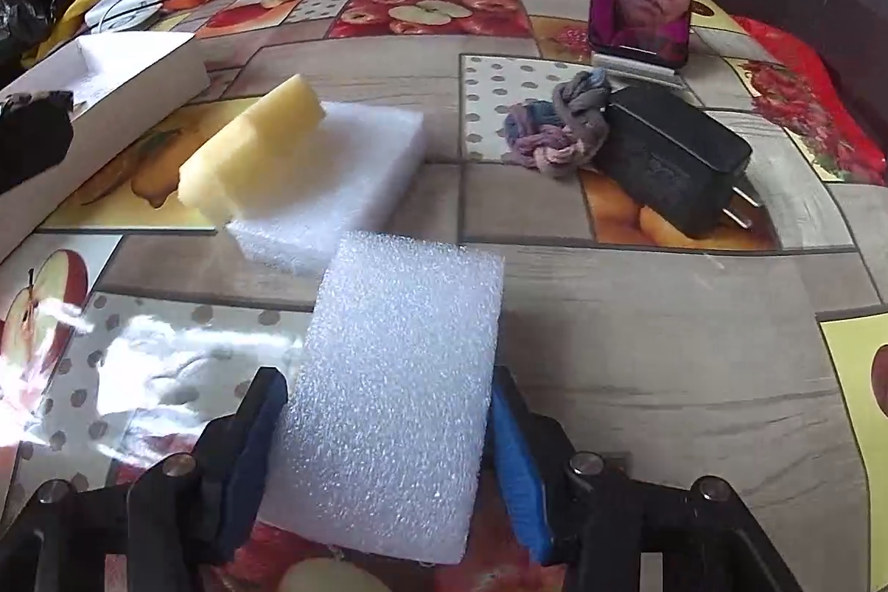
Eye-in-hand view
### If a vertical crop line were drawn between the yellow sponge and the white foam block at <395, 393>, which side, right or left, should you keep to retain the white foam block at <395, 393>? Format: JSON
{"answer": "right"}

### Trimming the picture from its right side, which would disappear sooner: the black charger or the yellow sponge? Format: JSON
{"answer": "the black charger"}

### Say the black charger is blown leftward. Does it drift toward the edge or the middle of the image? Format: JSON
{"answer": "the middle"}

